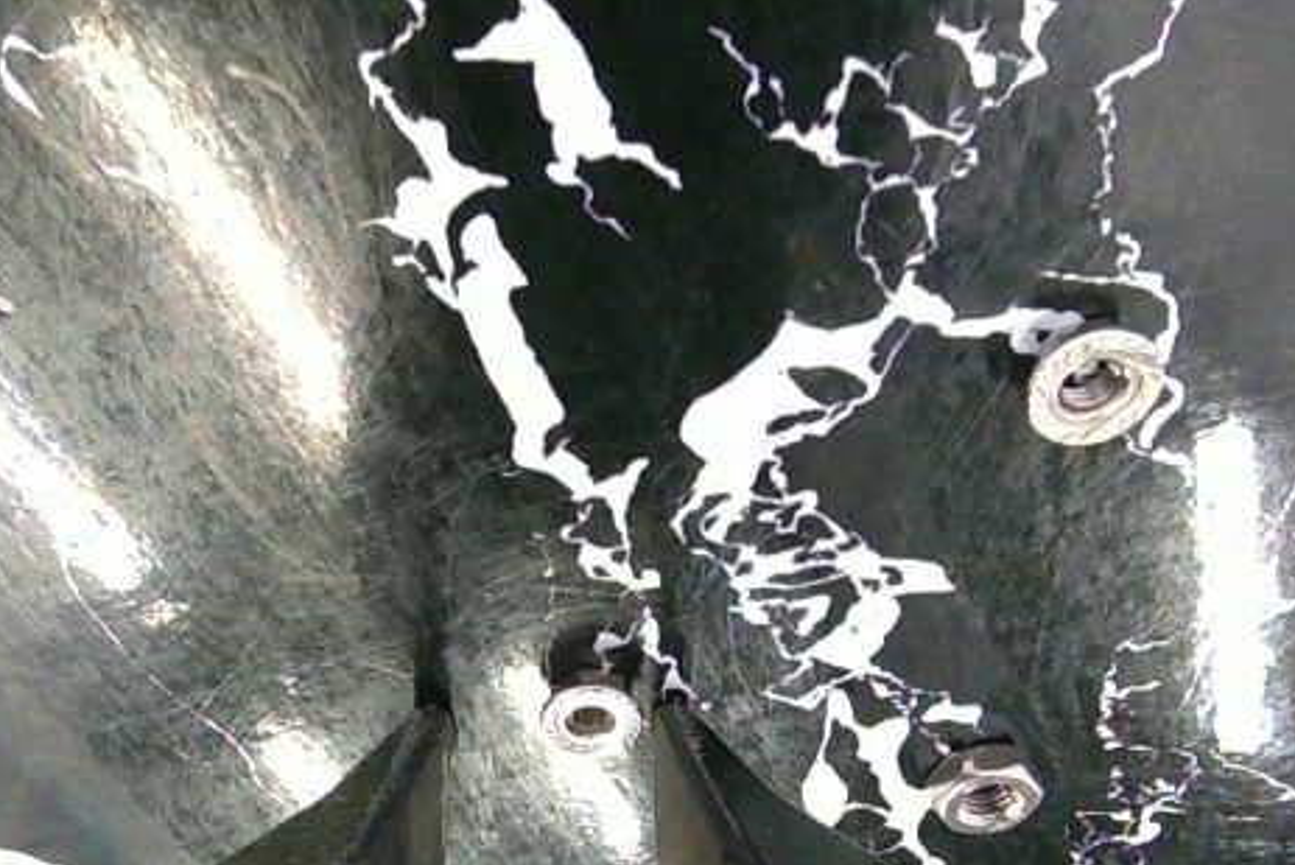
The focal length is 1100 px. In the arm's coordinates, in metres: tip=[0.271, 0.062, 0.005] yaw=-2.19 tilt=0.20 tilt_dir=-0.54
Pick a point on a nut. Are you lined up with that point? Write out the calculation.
Nut: pixel (591, 712)
Spot straight below the gripper: (546, 731)
Error right in the picture ≈ 0.006 m
Error up in the picture ≈ 0.005 m
Picture right, in the arm's axes = (cos(yaw), sin(yaw)) = (cos(-2.19), sin(-2.19)) = (-0.580, -0.814)
Picture up, in the arm's axes = (-sin(yaw), cos(yaw)) = (0.814, -0.580)
Move = error right · picture right + error up · picture up = 0.006 · (-0.580, -0.814) + 0.005 · (0.814, -0.580) = (0.001, -0.008) m
Target = tip + move = (0.271, 0.062) + (0.001, -0.008) = (0.272, 0.054) m
Length of the move = √(0.001² + (-0.008)²) = 0.008 m
Lined up (within 0.02 m)? 0.008 < 0.02, so yes
